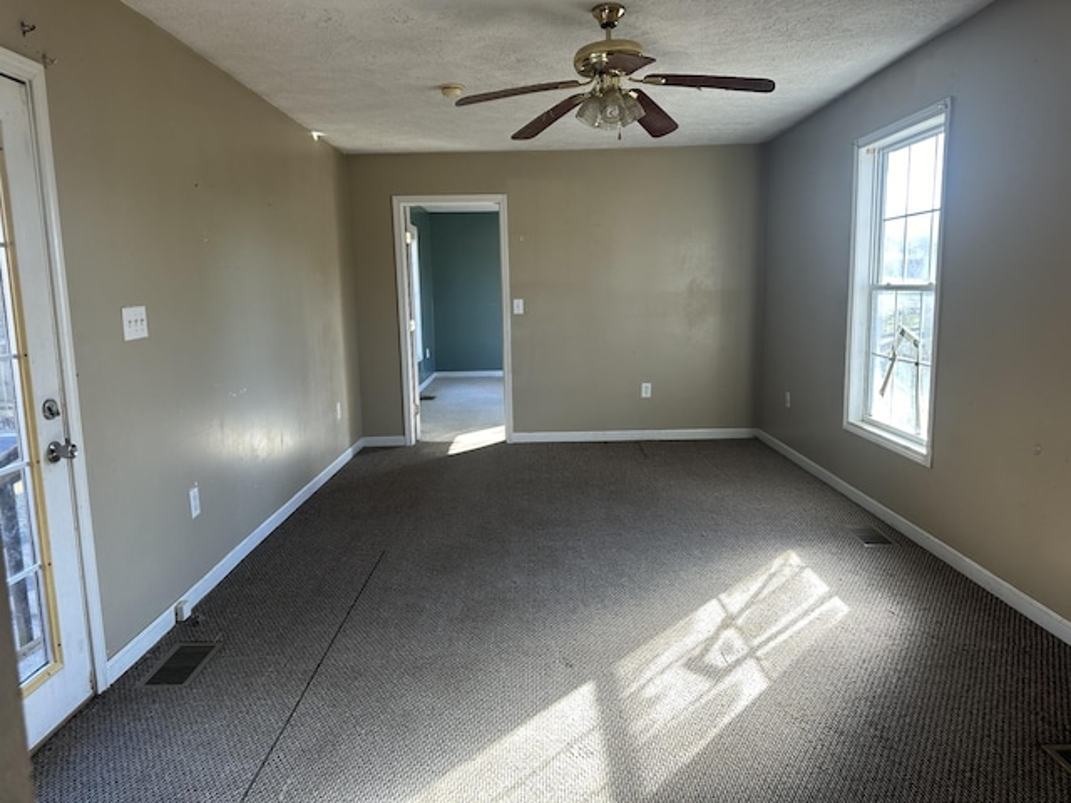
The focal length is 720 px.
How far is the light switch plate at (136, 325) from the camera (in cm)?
261.6
